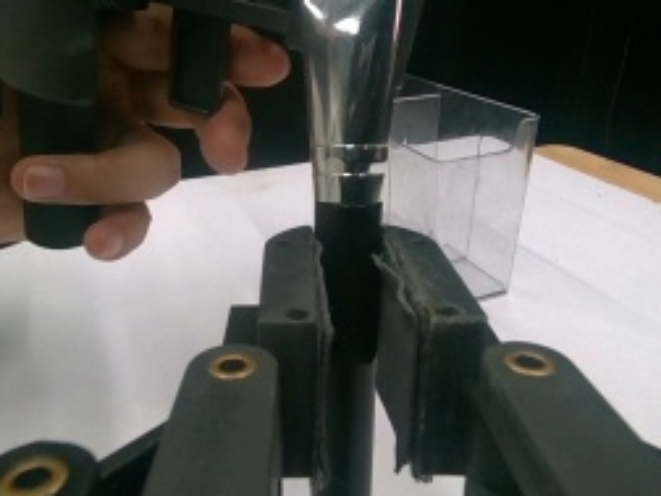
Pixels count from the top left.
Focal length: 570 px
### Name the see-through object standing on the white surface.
A clear plastic container

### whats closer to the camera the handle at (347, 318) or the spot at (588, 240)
the handle at (347, 318)

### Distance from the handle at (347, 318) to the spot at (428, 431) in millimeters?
21 mm

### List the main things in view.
A black gripper, a silver and black rod-like object, a clear plastic container, a hand on a black grip, and a white surface are in view.

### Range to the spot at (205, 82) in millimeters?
176 mm

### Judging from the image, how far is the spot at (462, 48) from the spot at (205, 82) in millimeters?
1134 mm

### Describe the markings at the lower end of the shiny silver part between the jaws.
It has ring-like bands running around it.

